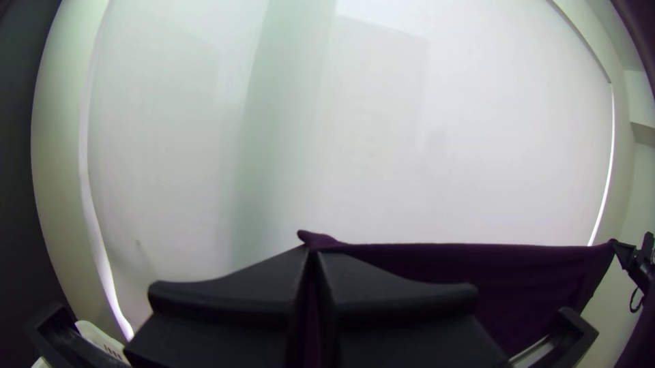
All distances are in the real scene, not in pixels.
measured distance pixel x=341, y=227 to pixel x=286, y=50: 13.7 inches
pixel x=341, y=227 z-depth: 17.6 inches
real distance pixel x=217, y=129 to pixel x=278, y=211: 7.7 inches
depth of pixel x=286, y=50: 14.5 inches
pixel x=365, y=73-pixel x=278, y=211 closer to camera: Pixel x=365, y=73
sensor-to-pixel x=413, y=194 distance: 16.7 inches
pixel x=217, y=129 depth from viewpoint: 16.0 inches
